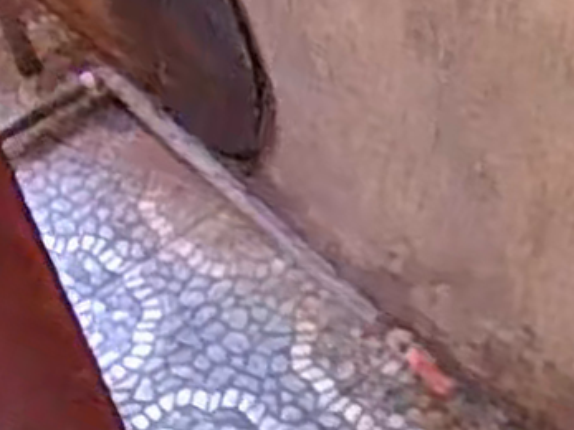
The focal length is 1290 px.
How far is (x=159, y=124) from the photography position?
200.9 centimetres

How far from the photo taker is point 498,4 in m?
1.232

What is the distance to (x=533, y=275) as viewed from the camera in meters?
1.440

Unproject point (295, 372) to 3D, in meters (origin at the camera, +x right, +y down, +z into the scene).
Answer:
(0.011, 0.208, 1.701)

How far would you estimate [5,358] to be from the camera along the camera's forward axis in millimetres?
1055

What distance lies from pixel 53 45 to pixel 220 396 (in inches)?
31.48

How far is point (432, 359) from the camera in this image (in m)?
1.666

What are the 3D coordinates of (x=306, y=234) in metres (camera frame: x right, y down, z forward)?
(0.029, 0.028, 1.866)

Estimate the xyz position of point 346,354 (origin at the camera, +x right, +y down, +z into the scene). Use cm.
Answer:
(7.9, 18.6, 171.0)

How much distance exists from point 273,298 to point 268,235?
11.1 centimetres

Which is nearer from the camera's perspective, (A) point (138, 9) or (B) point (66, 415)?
(B) point (66, 415)

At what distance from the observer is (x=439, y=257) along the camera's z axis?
1.601 m

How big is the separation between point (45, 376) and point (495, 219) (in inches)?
22.74

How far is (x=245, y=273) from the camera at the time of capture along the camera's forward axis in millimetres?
1834

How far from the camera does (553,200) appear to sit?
1.327 meters

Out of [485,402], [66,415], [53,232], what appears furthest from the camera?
[53,232]

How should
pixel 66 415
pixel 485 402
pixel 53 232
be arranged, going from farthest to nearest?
pixel 53 232, pixel 485 402, pixel 66 415

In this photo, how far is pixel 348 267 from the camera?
1826 millimetres

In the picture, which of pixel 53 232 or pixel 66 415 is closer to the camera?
pixel 66 415

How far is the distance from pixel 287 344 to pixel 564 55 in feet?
2.217

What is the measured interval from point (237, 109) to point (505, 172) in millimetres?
592

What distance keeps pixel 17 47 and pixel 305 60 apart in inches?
27.36
